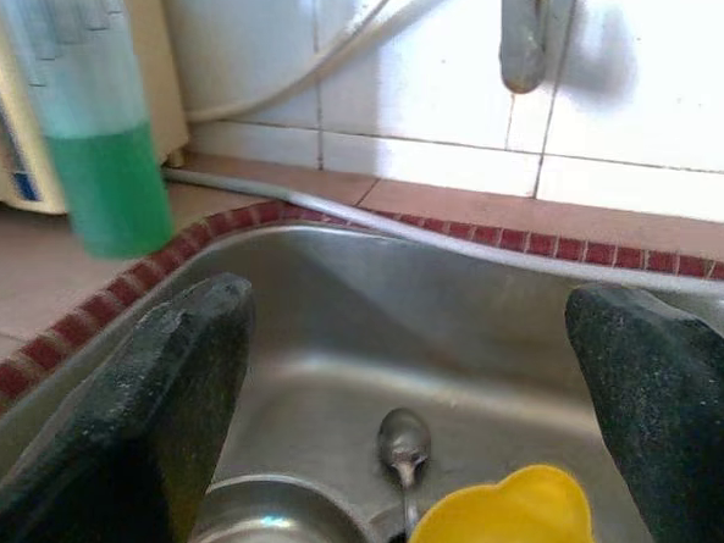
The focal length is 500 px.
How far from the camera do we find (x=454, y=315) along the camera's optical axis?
0.372 metres

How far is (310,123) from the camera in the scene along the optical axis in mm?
430

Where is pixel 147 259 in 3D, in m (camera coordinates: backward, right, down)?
(-0.319, -0.140, -0.008)

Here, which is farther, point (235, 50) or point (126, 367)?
point (235, 50)

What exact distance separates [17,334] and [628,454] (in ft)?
0.944

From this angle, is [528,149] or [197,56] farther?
[197,56]

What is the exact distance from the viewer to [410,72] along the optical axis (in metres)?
0.382

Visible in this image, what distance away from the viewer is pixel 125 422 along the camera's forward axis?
0.057m

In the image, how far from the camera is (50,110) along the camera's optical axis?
0.268 m

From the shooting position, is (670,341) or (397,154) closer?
(670,341)

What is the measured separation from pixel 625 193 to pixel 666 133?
0.050 metres

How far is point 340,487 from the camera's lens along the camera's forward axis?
350 mm

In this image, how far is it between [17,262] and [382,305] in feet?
0.819

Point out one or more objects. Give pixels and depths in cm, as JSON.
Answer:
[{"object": "spoon", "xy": [402, 447], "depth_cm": 36.3}]

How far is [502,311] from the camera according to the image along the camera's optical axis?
0.356 metres

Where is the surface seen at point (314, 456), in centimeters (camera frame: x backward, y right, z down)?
(-37.0, -3.6, 13.9)

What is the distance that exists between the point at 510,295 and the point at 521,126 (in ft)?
0.443

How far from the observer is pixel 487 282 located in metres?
0.348
